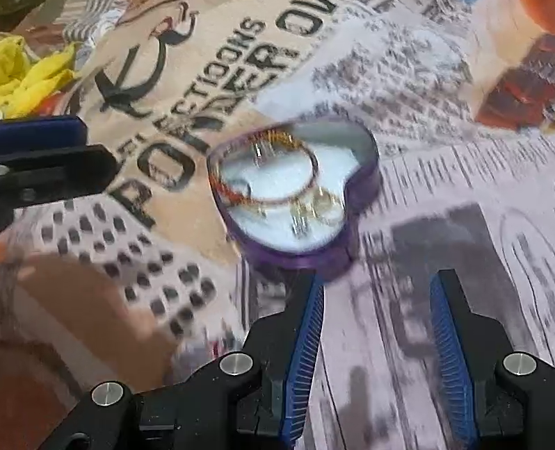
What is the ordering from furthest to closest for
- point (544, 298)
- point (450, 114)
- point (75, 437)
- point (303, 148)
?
point (450, 114), point (303, 148), point (544, 298), point (75, 437)

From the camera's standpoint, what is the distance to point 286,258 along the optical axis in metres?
0.21

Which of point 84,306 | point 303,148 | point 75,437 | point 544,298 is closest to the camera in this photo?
point 75,437

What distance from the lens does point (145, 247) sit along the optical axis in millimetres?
251

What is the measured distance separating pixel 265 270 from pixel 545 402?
0.18 metres

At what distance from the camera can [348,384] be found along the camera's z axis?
0.18 meters

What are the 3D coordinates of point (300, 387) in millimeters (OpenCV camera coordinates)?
(3, 33, 84)

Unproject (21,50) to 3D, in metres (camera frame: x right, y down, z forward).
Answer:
(-0.466, -0.277, 0.609)

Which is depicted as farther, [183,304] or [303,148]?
[303,148]

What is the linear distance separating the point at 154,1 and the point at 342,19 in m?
0.34

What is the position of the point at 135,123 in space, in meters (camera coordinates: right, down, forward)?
(-0.110, -0.074, 0.310)

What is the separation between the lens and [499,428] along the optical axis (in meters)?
0.06

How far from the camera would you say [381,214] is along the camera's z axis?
0.24 metres

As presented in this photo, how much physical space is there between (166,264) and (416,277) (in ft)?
0.46

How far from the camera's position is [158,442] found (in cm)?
7.4

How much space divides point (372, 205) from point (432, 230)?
0.04m

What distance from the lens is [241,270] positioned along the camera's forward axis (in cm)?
24.1

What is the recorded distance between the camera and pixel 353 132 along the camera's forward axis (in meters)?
0.25

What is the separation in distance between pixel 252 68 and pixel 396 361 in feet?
0.81

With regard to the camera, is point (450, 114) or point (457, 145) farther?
point (450, 114)

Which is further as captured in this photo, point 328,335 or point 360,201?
point 360,201

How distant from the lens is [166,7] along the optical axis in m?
0.51
